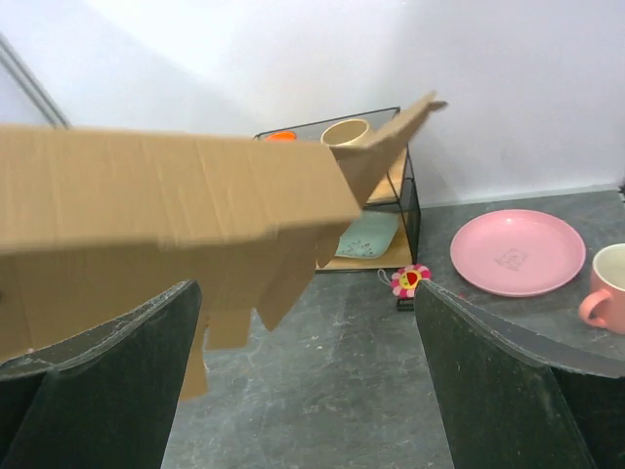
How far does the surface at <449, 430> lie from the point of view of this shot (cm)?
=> Roughly 11.3 cm
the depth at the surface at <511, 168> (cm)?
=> Roughly 74.8 cm
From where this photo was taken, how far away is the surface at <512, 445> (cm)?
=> Roughly 7.9 cm
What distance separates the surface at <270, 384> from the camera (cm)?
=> Roughly 62.2 cm
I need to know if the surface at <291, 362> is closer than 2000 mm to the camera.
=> Yes
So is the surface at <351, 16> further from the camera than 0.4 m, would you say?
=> Yes
